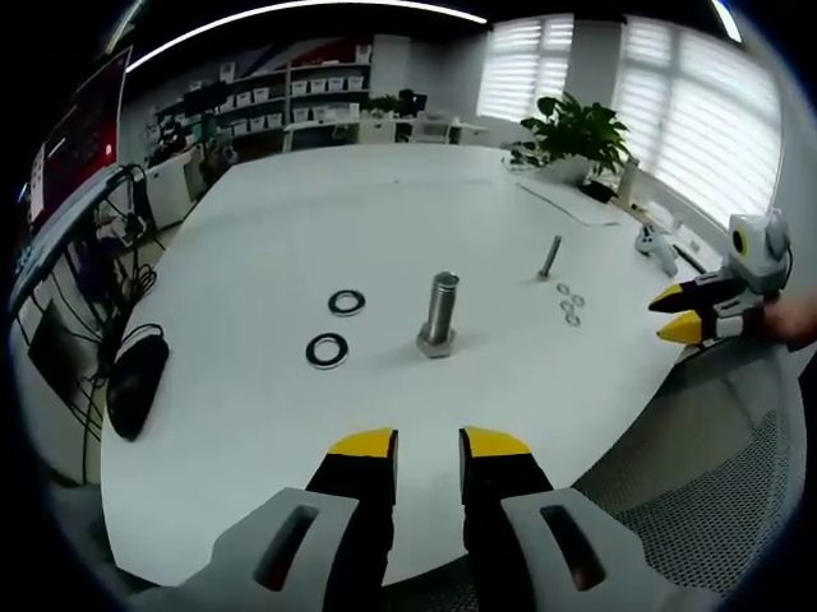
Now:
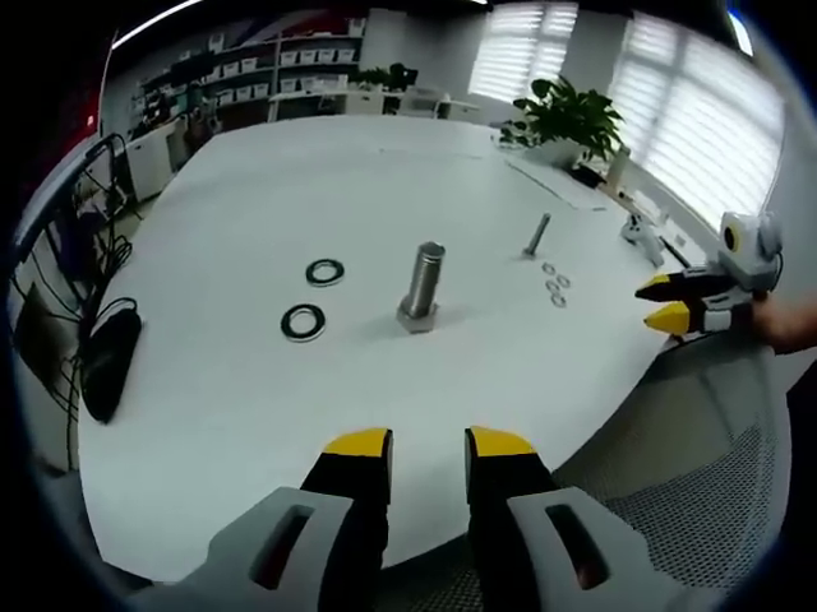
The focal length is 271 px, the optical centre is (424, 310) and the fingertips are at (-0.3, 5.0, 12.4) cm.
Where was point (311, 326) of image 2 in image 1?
[335, 354]
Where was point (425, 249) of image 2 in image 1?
[440, 279]
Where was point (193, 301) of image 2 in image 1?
[219, 330]
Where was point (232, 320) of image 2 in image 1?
[258, 349]
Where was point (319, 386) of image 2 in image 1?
[343, 411]
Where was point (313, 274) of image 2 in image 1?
[335, 305]
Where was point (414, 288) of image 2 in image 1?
[431, 316]
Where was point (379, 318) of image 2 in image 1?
[400, 345]
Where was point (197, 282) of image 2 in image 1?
[222, 312]
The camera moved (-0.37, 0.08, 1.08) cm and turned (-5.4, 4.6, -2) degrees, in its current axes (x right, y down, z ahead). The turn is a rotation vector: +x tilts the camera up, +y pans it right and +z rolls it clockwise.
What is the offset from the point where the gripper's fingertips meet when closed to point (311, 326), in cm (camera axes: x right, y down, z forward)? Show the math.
In image 1: (335, 354)
Lens distortion: small
Corrected for the turn = (335, 354) rotated by (5.4, -4.6, 2) degrees = (310, 325)
Parallax in x = 310 − 311 = -1 px, too small to triangulate
Depth ≈ 19.4 cm
Right of the camera ≈ -8.6 cm
Down from the camera ≈ 1.3 cm
From the fingertips = (right, down, depth) − fingertips = (-8.6, 1.3, 19.4) − (-0.3, 5.0, 12.4) = (-8.3, -3.7, 7.0) cm
Is that point where the fingertips would close? no
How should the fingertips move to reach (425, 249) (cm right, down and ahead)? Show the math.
In image 1: (440, 279)
Lens distortion: small
Corrected for the turn = (440, 279) rotated by (5.4, -4.6, 2) degrees = (420, 253)
Parallax in x = 420 − 425 = -5 px, too small to triangulate
Depth ≈ 16.9 cm
Right of the camera = (x − centre x) × depth ÷ focal length = (425 − 424) × 16.9 ÷ 271 = 0.1 cm
Down from the camera = (y − centre y) × depth ÷ focal length = (249 − 310) × 16.9 ÷ 271 = -3.8 cm
From the fingertips = (right, down, depth) − fingertips = (0.1, -3.8, 16.9) − (-0.3, 5.0, 12.4) = (0.4, -8.8, 4.5) cm
Is that point where the fingertips would close? no
